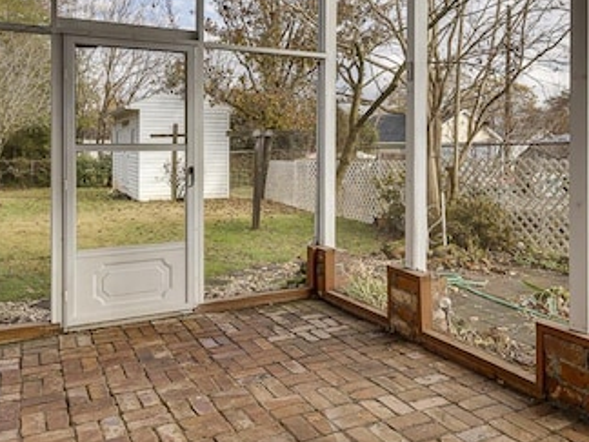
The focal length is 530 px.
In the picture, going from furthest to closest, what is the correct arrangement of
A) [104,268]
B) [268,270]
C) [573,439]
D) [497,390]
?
1. [268,270]
2. [104,268]
3. [497,390]
4. [573,439]

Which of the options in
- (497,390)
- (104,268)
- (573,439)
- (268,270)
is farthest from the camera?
(268,270)

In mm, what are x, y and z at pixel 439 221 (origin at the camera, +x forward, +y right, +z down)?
(5588, 1530, -25)

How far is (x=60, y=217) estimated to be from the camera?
3.56 m

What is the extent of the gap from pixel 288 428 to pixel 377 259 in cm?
322

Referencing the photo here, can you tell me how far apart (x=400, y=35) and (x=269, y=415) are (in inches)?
164

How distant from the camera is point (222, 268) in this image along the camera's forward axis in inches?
182

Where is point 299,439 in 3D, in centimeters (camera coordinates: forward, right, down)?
(237, 2, 91)

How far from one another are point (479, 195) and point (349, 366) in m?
3.14

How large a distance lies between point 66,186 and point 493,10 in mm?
4254

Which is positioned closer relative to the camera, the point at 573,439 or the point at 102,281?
the point at 573,439

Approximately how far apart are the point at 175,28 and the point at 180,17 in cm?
10

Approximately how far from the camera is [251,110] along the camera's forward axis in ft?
15.9

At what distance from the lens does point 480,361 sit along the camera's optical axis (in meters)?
2.98

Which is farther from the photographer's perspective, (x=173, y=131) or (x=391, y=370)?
(x=173, y=131)

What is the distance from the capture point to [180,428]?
247cm

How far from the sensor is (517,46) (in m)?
5.07

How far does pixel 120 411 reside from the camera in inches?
104

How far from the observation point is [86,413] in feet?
8.57

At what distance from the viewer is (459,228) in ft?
18.3

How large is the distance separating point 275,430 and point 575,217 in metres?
1.67

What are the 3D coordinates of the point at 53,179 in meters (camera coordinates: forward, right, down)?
(3.52, -1.60, -0.29)

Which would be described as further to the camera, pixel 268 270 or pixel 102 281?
pixel 268 270
